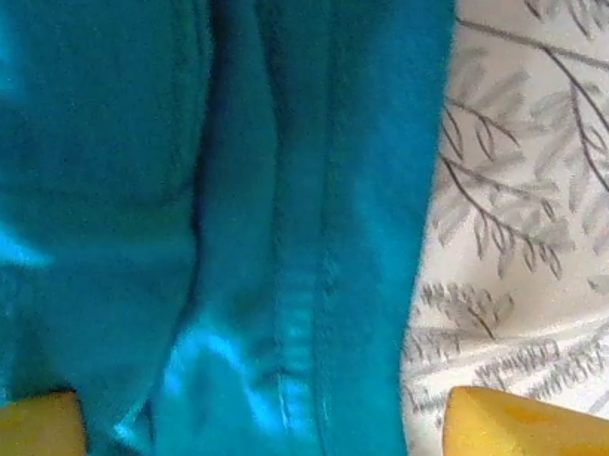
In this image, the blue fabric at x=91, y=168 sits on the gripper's left.
